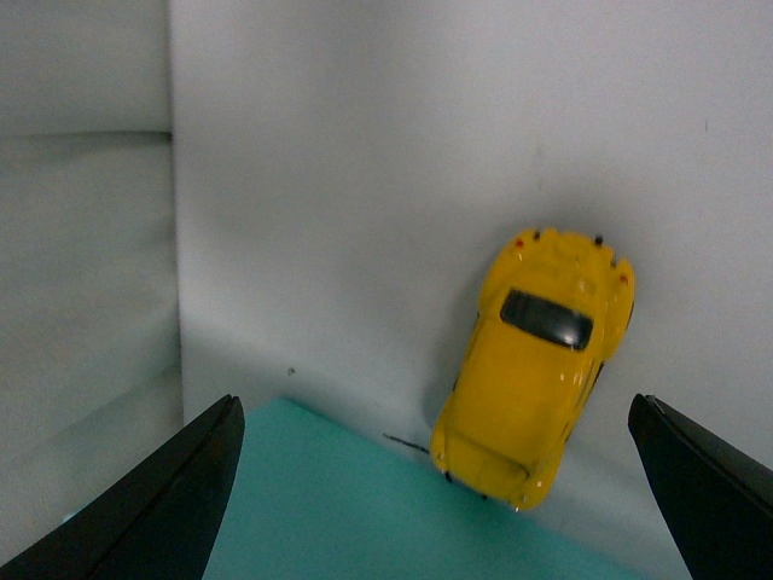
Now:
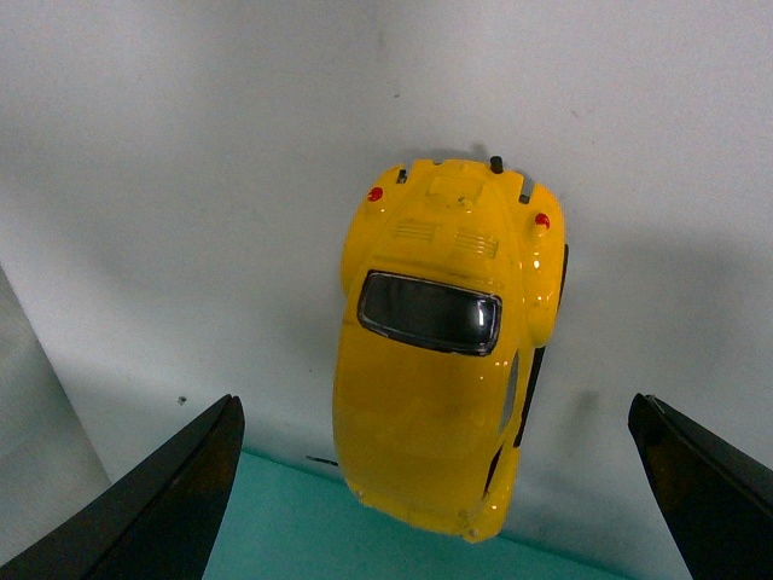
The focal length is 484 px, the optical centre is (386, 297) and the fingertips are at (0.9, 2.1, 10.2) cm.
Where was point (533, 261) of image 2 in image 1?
[614, 303]
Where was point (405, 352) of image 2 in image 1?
[528, 342]
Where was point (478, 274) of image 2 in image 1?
[582, 303]
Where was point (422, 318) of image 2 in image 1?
[541, 322]
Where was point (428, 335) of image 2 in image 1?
[543, 333]
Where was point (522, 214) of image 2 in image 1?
[611, 273]
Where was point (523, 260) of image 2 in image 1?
[609, 301]
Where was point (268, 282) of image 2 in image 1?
[403, 290]
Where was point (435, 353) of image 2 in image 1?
[548, 345]
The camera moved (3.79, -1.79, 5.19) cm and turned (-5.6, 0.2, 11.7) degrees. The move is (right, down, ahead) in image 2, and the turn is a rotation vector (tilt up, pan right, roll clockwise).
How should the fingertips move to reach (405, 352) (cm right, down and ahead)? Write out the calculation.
In image 1: (528, 342)
Lens distortion: small
Corrected for the turn = (528, 342) rotated by (5.6, -0.2, -11.7) degrees = (527, 265)
Disparity in x = 527 - 405 = 122 px
Pixels from centre = 527 - 386 = 141 px
Depth = (focal length * move right - pixels from centre * move ahead) / disparity = (484 * 3.79 - 141 * 5.19) / 122 = (1834.36 - 731.79) / 122 = 1102.57 / 122 = 9.0 cm
Right of the camera = (x - centre x) * depth / focal length = (405 - 386) * 9.0 / 484 = 0.4 cm
Down from the camera = (y - centre y) * depth / focal length = (352 - 297) * 9.0 / 484 = 1.0 cm
Offset = (right, down, depth) - fingertips = (0.4, 1.0, 9.0) - (0.9, 2.1, 10.2) = (-0.5, -1.1, -1.2) cm
Between the fingers? maybe
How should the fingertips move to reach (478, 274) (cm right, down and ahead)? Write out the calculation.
In image 1: (582, 303)
Lens distortion: small
Corrected for the turn = (582, 303) rotated by (5.6, -0.2, -11.7) degrees = (574, 216)
Disparity in x = 574 - 478 = 96 px
Pixels from centre = 574 - 386 = 188 px
Depth = (focal length * move right - pixels from centre * move ahead) / disparity = (484 * 3.79 - 188 * 5.19) / 96 = (1834.36 - 975.72) / 96 = 858.64 / 96 = 8.9 cm
Right of the camera = (x - centre x) * depth / focal length = (478 - 386) * 8.9 / 484 = 1.7 cm
Down from the camera = (y - centre y) * depth / focal length = (274 - 297) * 8.9 / 484 = -0.4 cm
Offset = (right, down, depth) - fingertips = (1.7, -0.4, 8.9) - (0.9, 2.1, 10.2) = (0.8, -2.5, -1.3) cm
Between the fingers? no
